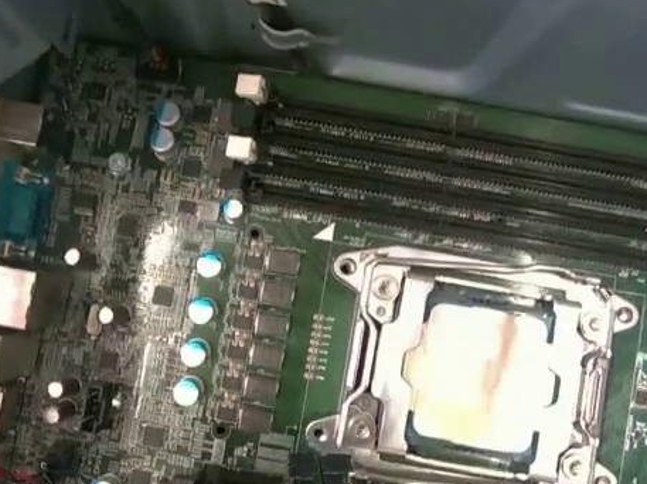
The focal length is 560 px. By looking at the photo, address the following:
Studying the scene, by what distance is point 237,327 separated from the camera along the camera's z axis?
0.601 feet

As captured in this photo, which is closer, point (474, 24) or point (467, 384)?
point (474, 24)

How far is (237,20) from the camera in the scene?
0.169 metres

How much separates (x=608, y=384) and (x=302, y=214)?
0.117m

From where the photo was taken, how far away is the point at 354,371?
182 millimetres

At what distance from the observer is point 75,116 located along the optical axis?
0.188m

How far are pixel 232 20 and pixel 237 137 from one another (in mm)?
35

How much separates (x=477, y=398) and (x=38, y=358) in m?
0.143

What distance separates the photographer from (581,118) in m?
0.198

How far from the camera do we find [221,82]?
19.3cm

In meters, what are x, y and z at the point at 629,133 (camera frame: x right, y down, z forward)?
(0.104, -0.037, 0.199)

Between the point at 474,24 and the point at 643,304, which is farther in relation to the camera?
the point at 643,304

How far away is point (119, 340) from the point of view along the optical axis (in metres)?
0.181

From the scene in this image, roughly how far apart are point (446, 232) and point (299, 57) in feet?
0.249

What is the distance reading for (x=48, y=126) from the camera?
0.550ft

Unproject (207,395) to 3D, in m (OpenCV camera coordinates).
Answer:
(-0.038, 0.051, 0.181)

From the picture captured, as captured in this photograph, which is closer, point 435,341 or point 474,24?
point 474,24

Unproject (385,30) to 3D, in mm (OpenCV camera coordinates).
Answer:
(18, -62, 168)

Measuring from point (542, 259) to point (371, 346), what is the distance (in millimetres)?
65

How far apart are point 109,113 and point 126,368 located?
8.7 centimetres

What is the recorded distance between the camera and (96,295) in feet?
0.597
